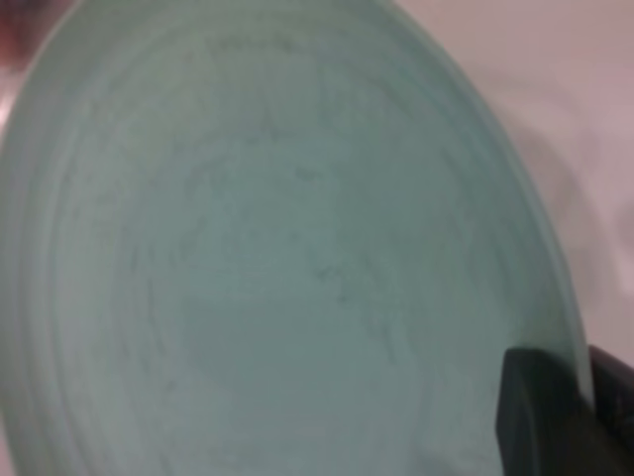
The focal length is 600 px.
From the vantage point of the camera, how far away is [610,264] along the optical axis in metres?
0.224

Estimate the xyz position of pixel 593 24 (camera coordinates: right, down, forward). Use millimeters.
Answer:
(106, -82, 228)

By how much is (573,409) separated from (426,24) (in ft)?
0.633

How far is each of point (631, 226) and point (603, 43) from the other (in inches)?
2.73

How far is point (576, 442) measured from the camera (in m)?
0.091

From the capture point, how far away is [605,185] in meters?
0.226

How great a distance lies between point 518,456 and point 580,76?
18.5 cm

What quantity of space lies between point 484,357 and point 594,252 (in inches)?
4.57

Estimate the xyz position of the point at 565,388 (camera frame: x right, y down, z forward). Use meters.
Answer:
(0.045, 0.026, 0.109)

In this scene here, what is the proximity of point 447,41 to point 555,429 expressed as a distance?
0.193 m

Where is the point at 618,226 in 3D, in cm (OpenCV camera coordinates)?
(11.3, -0.6, 22.4)

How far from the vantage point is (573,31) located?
23.1 centimetres

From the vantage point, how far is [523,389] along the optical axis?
0.105 metres

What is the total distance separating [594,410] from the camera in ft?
0.369

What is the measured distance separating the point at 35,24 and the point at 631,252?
12.85 inches

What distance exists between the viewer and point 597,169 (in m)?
0.227

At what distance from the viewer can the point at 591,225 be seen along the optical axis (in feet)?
0.746

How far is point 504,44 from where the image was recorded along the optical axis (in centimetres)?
24.2
